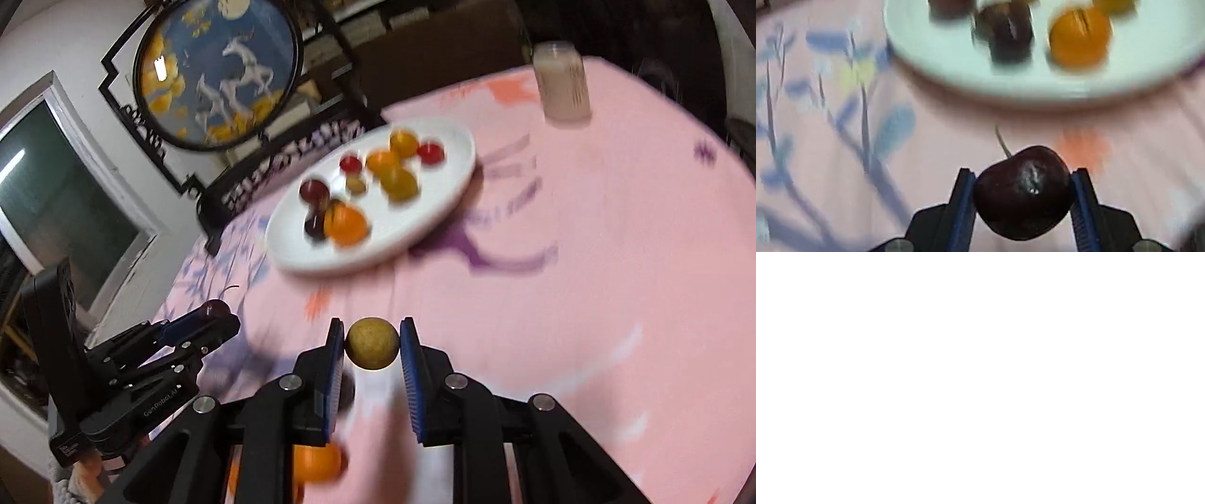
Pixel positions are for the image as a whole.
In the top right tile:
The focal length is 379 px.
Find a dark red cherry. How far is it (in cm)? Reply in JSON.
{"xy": [1021, 200], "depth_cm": 10.6}
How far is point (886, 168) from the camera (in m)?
0.200
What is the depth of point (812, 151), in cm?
21.3
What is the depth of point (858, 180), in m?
0.197
